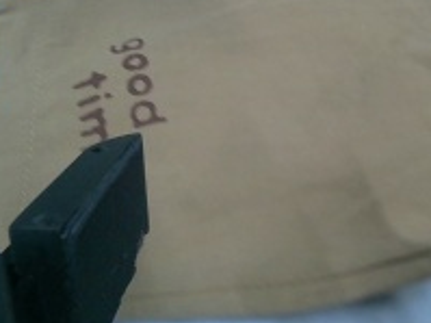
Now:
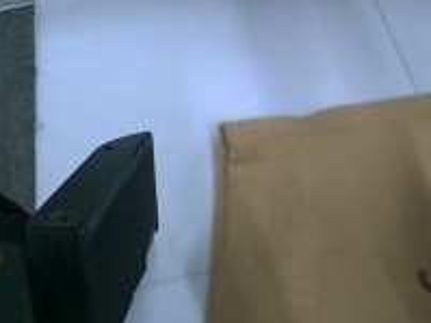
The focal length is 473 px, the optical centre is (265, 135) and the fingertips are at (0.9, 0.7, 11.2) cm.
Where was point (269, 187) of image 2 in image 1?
[23, 26]
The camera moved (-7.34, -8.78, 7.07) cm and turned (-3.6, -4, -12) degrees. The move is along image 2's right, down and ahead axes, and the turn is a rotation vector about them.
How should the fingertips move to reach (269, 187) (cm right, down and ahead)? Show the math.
In image 1: (23, 26)
Lens distortion: small
Corrected for the turn = (23, 26) rotated by (3.6, 4, 12) degrees = (89, -46)
Parallax in y = -46 − 187 = -233 px
Pixels from centre = -46 − 135 = -181 px
Depth = (focal length × move down − pixels from centre × move ahead) / parallax = (473 × (-8.78) − (-181) × 7.07) / (-233) = (-4152.94 − (-1279.67)) / (-233) = -2873.27 / (-233) = 12.3 cm
Right of the camera = (x − centre x) × depth / focal length = (269 − 265) × 12.3 / 473 = 0.1 cm
Down from the camera = (y − centre y) × depth / focal length = (187 − 135) × 12.3 / 473 = 1.4 cm
Offset = (right, down, depth) − fingertips = (0.1, 1.4, 12.3) − (0.9, 0.7, 11.2) = (-0.8, 0.7, 1.1) cm
Would closing now pinch that exact spot? maybe
